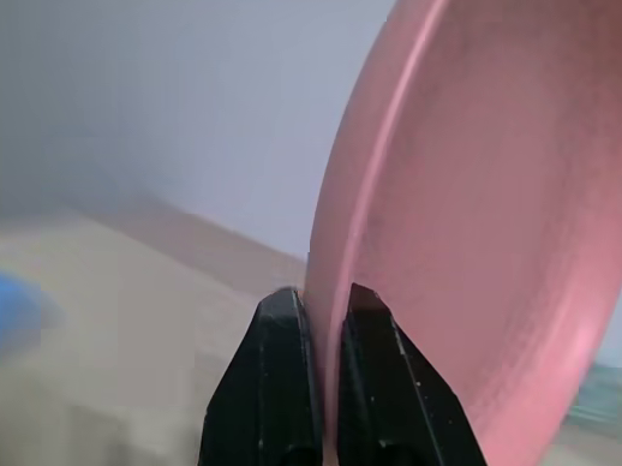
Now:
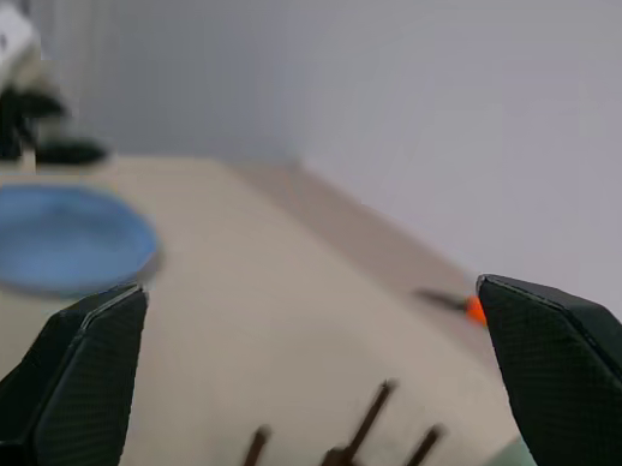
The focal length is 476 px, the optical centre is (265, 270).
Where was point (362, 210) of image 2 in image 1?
[248, 242]
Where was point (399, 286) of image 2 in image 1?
hidden
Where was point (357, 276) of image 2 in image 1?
[244, 298]
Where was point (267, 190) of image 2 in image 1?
[157, 242]
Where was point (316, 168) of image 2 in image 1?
[201, 213]
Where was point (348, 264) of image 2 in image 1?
[236, 290]
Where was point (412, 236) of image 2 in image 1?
[295, 253]
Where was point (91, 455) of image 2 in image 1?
on the gripper
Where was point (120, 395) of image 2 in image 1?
on the gripper
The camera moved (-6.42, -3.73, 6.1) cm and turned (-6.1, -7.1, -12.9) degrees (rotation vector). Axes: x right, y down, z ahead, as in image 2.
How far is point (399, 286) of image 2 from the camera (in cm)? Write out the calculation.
In image 1: hidden, so can't triangulate
Depth by eye ~ 61.1 cm
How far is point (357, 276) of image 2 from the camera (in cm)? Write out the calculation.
In image 1: (244, 298)
Lens distortion: small
With the camera's turn undone = (244, 298) rotated by (6.1, 7.1, 12.9) degrees = (303, 249)
Disparity in x = 303 - 357 = -54 px
Pixels from centre = 303 - 265 = 38 px
Depth = (focal length * move right - pixels from centre * move ahead) / disparity = (476 * (-6.42) - 38 * 6.1) / (-54) = (-3055.92 - 231.8) / (-54) = -3287.72 / (-54) = 60.9 cm
